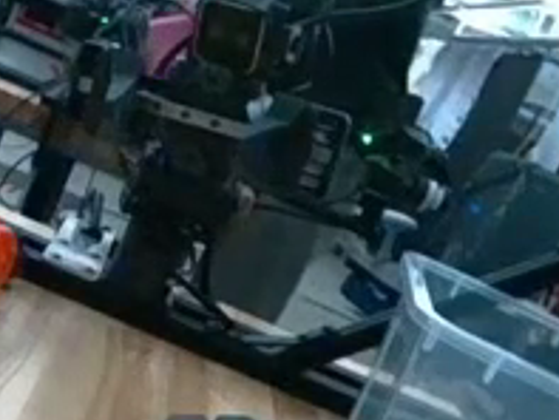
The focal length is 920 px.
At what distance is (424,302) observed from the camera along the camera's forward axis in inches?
22.58

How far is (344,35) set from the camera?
677 mm

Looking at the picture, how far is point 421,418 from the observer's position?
0.547 m

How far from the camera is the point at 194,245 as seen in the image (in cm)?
76.2

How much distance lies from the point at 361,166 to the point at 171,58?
14.5cm

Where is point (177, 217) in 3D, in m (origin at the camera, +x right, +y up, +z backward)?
(-0.085, -0.006, -0.748)

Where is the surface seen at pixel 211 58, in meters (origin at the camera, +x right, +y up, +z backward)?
(-0.047, 0.098, -0.613)

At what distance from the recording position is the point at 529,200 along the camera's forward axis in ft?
10.944

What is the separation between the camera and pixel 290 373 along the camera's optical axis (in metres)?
0.773

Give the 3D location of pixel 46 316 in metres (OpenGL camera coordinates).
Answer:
(-0.177, -0.080, -0.677)

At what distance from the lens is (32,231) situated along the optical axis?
81.2 cm

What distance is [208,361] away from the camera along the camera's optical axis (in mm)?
755

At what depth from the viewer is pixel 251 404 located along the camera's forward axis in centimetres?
70.6
